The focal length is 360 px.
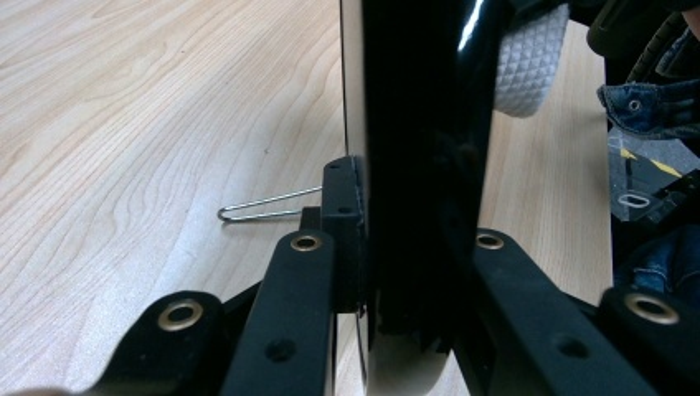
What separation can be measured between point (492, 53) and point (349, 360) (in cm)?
16.0

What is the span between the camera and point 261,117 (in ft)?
0.816

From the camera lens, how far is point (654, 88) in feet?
0.706

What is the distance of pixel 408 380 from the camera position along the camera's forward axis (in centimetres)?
7.7

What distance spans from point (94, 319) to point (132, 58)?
18.8 cm

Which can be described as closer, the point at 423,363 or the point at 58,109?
the point at 423,363

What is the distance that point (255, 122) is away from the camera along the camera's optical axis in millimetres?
245

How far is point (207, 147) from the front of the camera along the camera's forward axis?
8.93 inches

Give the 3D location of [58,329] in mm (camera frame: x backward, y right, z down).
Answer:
(-159, -131, 59)

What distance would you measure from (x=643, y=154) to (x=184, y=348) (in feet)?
5.453

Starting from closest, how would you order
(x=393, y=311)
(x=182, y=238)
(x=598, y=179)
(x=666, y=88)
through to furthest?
(x=393, y=311), (x=182, y=238), (x=666, y=88), (x=598, y=179)

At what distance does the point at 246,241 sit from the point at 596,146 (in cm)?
28.9

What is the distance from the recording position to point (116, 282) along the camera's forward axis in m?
0.174

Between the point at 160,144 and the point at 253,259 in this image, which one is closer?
the point at 253,259

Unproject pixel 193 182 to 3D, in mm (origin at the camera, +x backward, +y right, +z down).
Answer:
(-212, -92, -9)

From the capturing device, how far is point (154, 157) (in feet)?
0.709

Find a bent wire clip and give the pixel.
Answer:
[266, 205]

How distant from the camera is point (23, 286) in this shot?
0.546 ft
